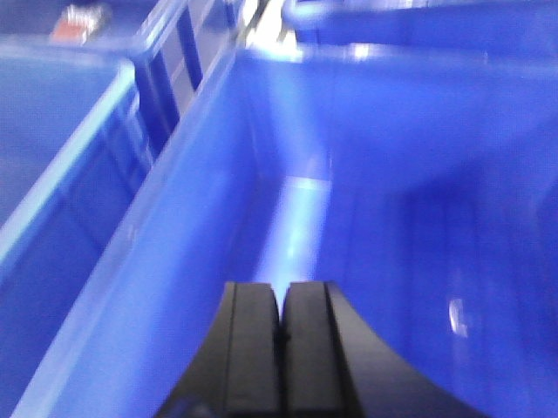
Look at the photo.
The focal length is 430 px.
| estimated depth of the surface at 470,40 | 49.5cm |
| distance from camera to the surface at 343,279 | 43.7cm |
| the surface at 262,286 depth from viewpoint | 10.7cm |
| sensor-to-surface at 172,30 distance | 48.7cm |
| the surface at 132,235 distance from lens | 27.4cm |
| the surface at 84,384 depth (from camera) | 23.8cm |
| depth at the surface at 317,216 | 49.2cm |
